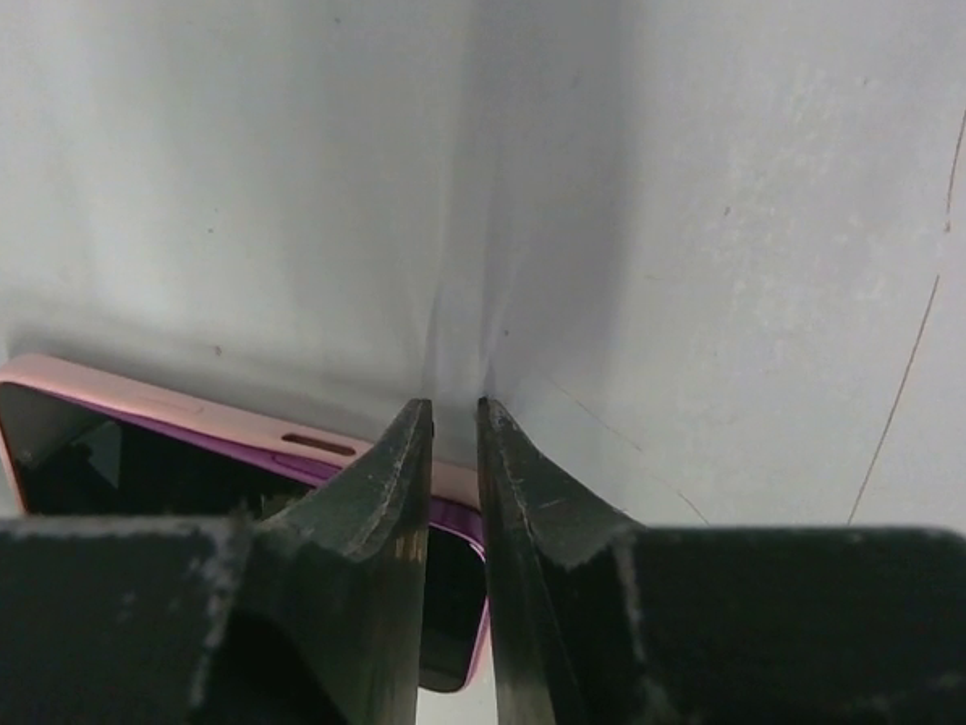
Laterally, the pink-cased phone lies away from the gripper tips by thirty-eight millimetres to the left.
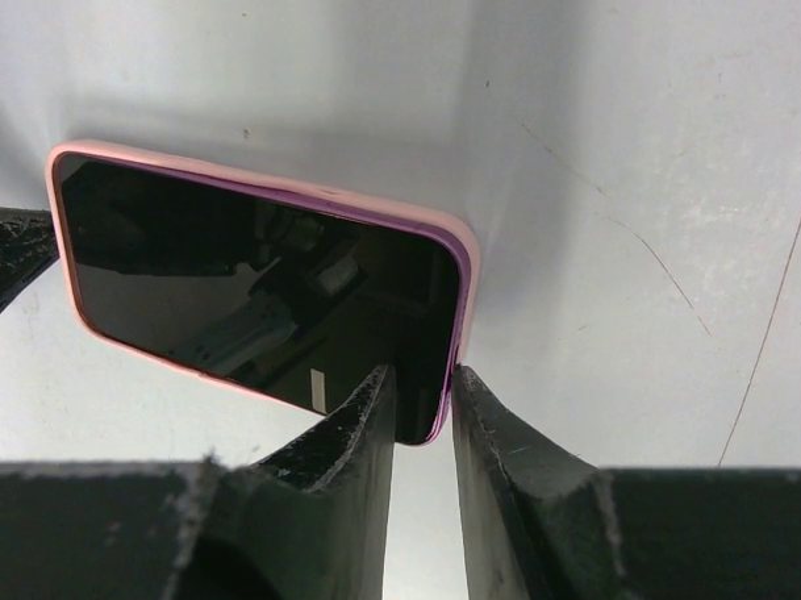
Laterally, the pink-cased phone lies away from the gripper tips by twenty-seven millimetres to the left.
